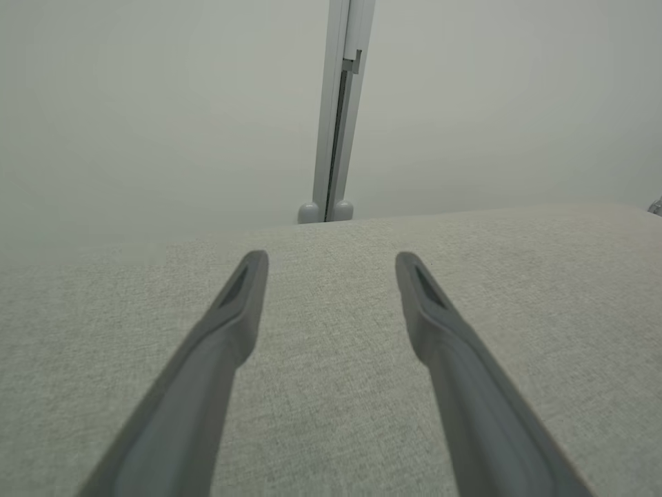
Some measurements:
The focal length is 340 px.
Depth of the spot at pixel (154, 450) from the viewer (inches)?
2.1
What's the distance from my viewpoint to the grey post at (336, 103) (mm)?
531
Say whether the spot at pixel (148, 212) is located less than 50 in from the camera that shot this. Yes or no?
Yes.
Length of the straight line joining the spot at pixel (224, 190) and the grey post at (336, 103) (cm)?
22.9
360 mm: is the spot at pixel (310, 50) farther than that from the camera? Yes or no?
Yes.
